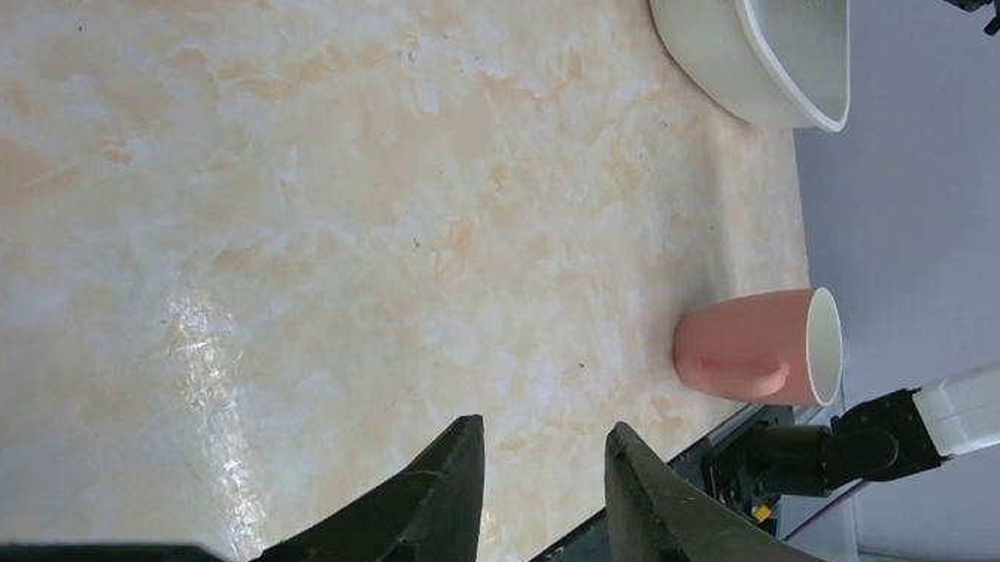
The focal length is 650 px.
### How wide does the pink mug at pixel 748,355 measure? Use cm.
It measures about 7.4 cm.

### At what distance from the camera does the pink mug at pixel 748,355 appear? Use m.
Around 0.433 m.

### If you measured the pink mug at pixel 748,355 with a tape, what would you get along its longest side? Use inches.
About 4.8 in, I think.

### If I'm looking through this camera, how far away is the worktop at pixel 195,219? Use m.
0.223 m or so.

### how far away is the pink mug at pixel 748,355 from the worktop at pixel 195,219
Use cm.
Looks like 33.8 cm.

